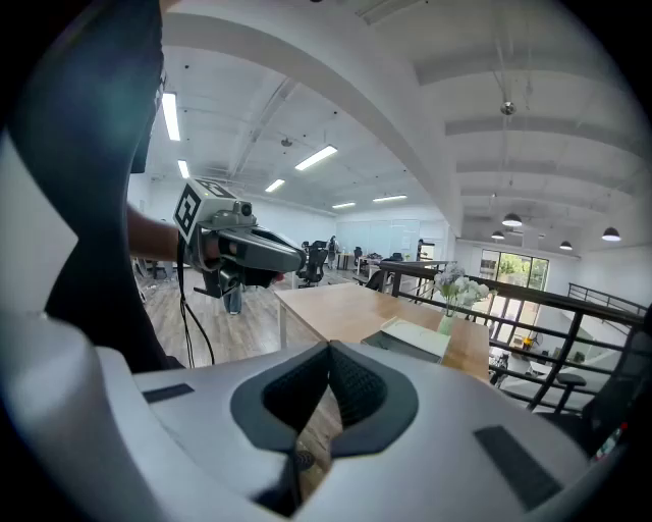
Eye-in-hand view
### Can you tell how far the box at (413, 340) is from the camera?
0.47 meters

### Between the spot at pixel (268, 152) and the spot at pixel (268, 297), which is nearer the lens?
The spot at pixel (268, 297)

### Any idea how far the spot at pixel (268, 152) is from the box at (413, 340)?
4.68 meters

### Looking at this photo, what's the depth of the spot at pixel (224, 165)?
3.55 meters

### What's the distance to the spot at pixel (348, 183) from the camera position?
5.04 meters

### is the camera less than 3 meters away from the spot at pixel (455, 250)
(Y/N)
N

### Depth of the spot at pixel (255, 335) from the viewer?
1.63 meters

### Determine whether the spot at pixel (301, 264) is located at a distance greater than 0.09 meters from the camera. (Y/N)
Y

